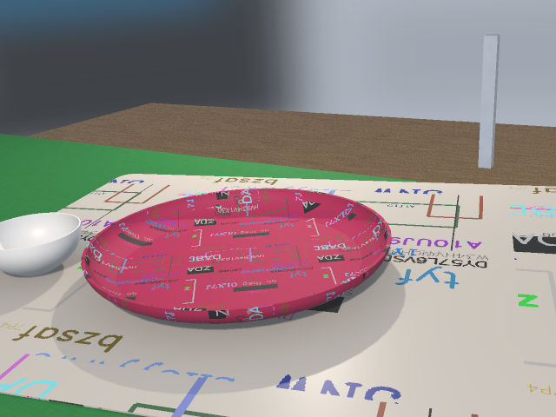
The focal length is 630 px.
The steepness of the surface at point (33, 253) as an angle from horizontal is 83°.
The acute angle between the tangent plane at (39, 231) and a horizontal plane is 62°.
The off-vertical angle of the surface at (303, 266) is 90°.
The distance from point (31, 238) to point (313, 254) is 24.6 cm.
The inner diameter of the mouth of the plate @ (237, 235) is 23.0 cm.
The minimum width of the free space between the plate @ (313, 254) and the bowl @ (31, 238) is 1.4 cm.
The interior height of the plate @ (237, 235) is 2.0 cm.
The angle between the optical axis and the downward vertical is 70°.
